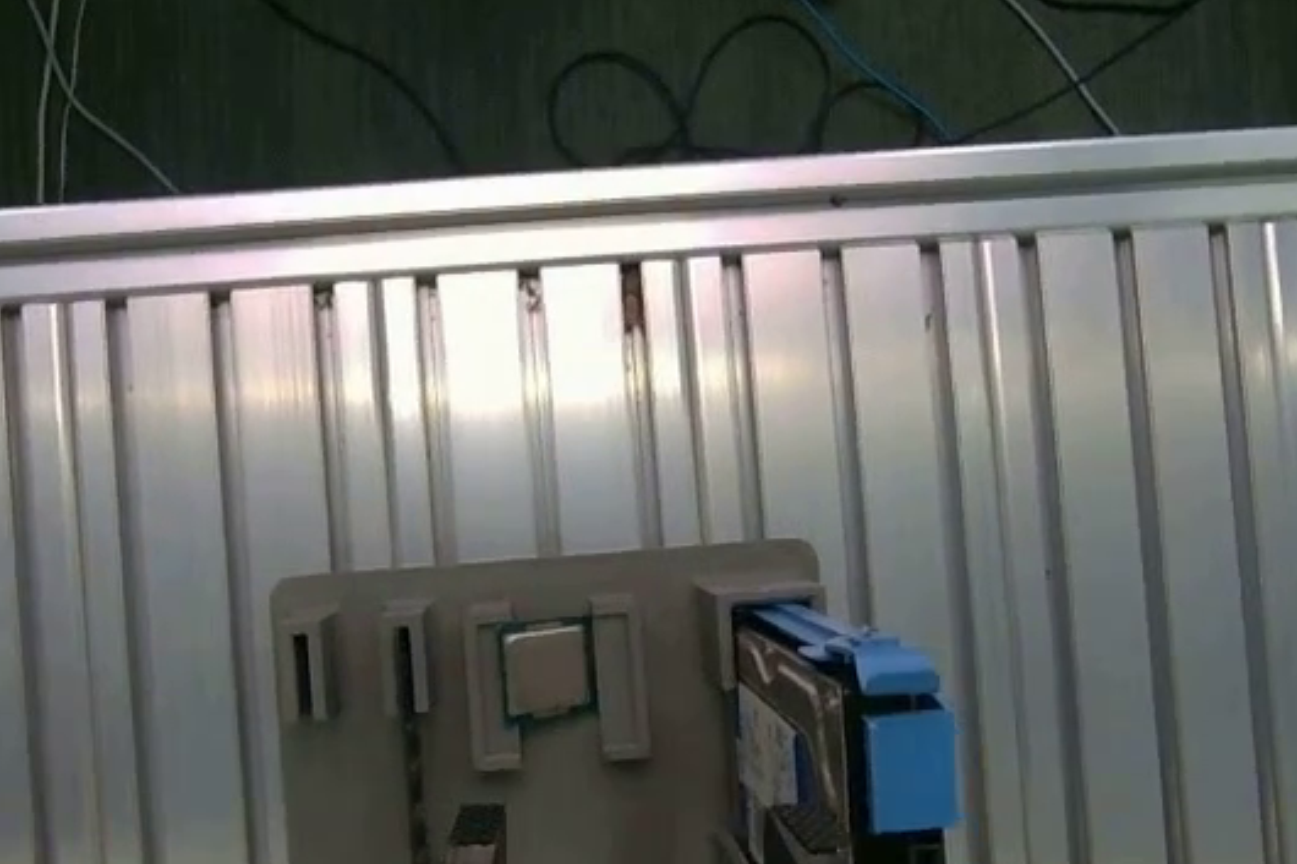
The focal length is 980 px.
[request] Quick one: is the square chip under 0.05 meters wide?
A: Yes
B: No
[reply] A
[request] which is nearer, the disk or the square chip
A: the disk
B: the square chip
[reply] A
